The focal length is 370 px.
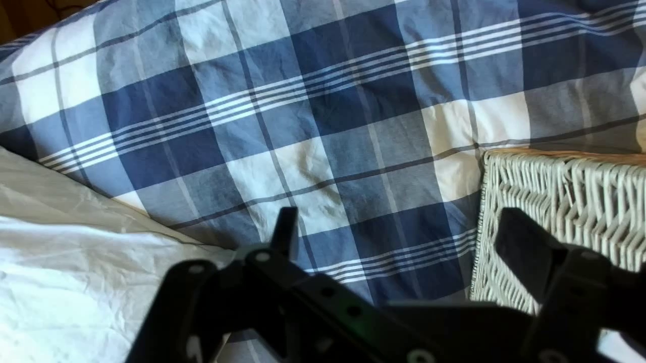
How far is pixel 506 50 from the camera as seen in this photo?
510mm

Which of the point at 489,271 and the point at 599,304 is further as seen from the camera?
the point at 489,271

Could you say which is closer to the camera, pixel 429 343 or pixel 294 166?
pixel 429 343

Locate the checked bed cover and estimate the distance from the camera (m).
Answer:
[353, 167], 0.573 m

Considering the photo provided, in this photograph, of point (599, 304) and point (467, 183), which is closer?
point (599, 304)

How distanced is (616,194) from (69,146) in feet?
2.379

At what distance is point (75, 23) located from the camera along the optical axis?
569 mm

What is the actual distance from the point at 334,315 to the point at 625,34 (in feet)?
1.980

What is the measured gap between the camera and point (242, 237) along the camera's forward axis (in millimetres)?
615

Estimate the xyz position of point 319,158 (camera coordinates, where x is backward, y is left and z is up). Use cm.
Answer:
(-57.3, 0.9, 3.8)

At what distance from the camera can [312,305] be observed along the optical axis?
8.8 centimetres

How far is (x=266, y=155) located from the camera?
1.900 feet

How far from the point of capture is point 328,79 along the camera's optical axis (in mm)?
543

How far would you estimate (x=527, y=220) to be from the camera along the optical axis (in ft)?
0.471

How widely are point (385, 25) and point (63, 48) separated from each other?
49.3 cm

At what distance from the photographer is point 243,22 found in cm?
53.5

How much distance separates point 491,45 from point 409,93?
0.124 meters

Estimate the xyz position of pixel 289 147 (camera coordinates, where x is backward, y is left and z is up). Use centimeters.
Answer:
(-57.3, 5.6, 5.5)
